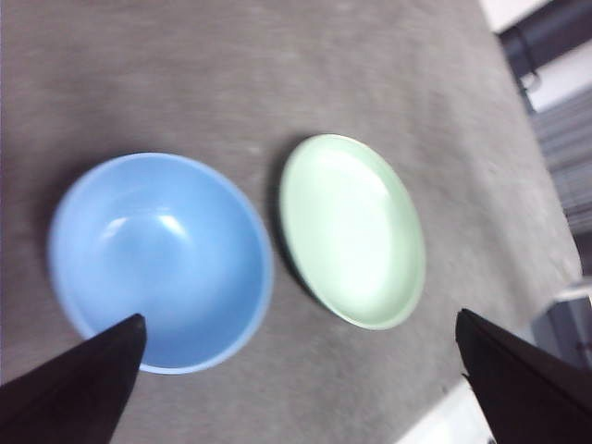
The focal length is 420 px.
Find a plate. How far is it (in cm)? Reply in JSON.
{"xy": [351, 230], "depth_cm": 44.7}
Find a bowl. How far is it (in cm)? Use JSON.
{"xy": [162, 260], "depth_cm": 30.0}
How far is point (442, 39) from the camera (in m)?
0.75
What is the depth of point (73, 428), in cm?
9.0
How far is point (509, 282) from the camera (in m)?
0.66
